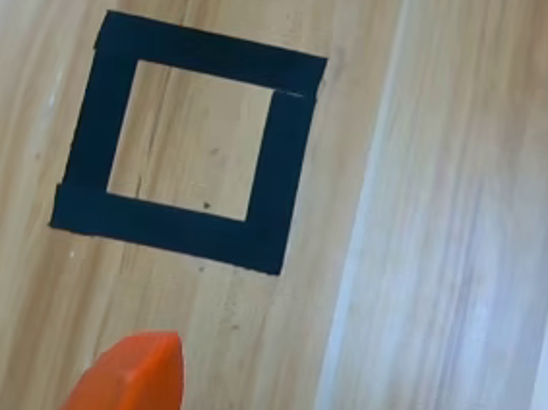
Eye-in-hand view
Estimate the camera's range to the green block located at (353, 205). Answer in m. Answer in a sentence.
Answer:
The camera can't see the green block from here.
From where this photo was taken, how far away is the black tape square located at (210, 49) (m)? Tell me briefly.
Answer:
Around 0.360 m.
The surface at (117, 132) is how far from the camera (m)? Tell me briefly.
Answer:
0.355 m or so.
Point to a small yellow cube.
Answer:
I don't see any small yellow cube in this image.
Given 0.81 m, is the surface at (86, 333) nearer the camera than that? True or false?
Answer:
true
